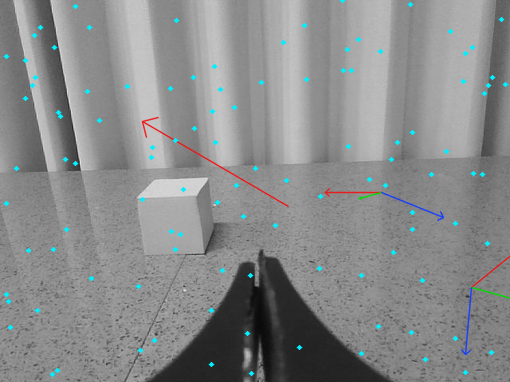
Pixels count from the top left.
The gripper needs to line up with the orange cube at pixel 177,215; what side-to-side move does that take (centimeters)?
Left 7.8 centimetres.
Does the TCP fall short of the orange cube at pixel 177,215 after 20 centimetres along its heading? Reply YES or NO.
YES.
